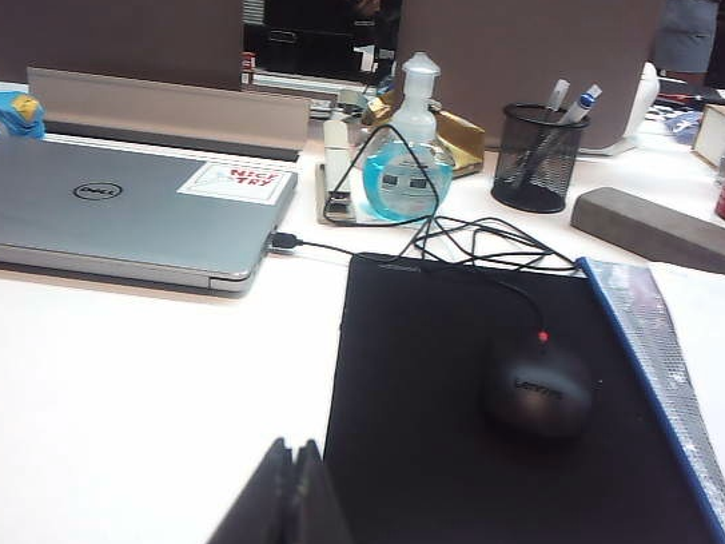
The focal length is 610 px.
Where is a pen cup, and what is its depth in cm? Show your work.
Location: (540, 158)
Opposite edges: (519, 208), (548, 109)
Size in the image = sqrt((548 - 519)^2 + (208 - 109)^2) = 103 px
Actual size: about 11.6 cm
Depth = focal length * actual size / size in the image = 610 * 11.6 / 103 = 68.7 cm
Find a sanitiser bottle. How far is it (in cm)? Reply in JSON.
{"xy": [409, 171], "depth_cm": 58.0}
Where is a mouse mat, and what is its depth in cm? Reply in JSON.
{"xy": [493, 432], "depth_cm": 34.5}
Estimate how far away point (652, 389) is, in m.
0.378
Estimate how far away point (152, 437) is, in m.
0.321
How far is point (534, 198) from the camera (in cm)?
67.2
